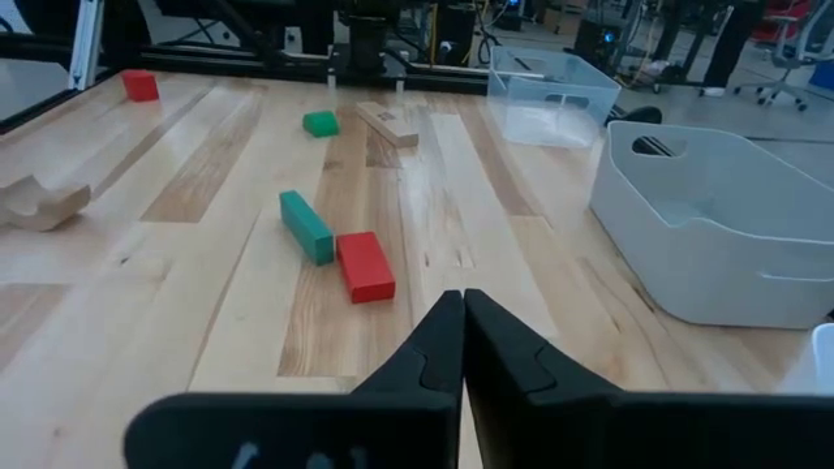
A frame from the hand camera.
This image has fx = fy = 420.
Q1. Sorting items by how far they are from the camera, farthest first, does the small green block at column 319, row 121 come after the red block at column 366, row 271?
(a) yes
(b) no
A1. b

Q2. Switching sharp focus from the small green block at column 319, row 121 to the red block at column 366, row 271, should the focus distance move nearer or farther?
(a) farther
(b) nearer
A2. b

